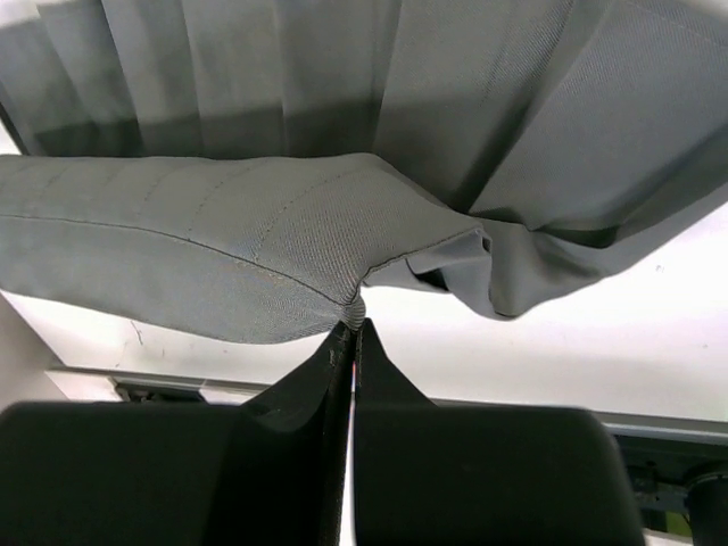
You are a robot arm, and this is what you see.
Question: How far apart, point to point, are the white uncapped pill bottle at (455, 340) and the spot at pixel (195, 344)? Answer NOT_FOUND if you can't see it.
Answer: NOT_FOUND

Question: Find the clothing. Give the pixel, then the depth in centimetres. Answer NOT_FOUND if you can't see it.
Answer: (217, 246), 16.8 centimetres

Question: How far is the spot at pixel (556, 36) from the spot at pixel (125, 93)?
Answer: 27.0 centimetres

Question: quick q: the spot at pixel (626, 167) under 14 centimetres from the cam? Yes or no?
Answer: no

